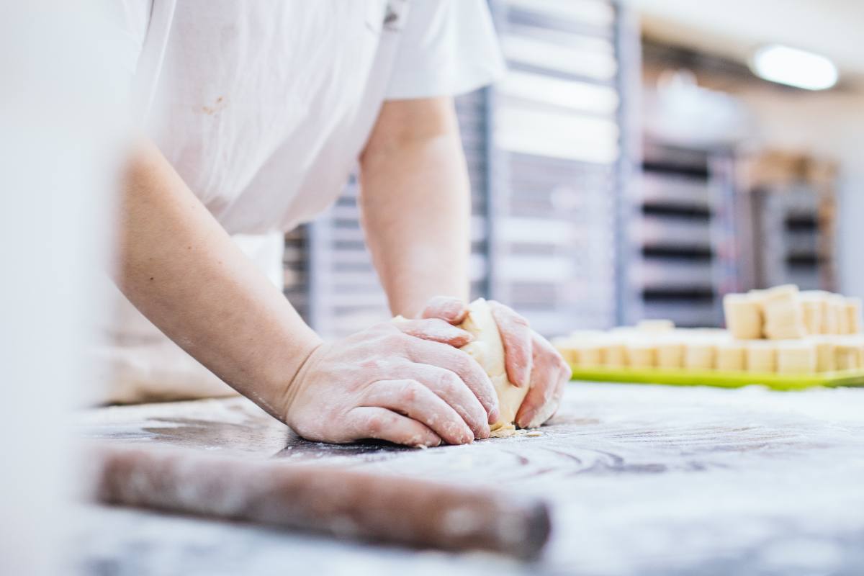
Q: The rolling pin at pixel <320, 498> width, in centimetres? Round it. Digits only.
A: 3
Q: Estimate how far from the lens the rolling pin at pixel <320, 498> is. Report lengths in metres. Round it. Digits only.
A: 0.63
